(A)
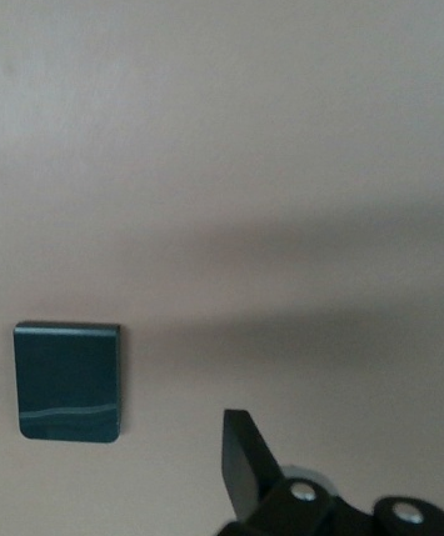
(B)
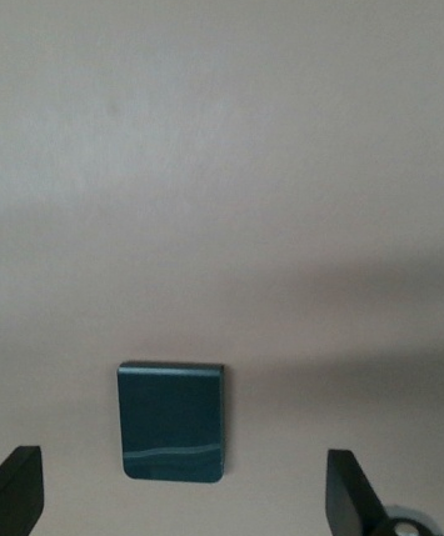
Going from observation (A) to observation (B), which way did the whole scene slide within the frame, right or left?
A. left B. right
B. right
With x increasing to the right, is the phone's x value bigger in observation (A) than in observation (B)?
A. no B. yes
A. no
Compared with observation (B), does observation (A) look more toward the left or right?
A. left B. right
B. right
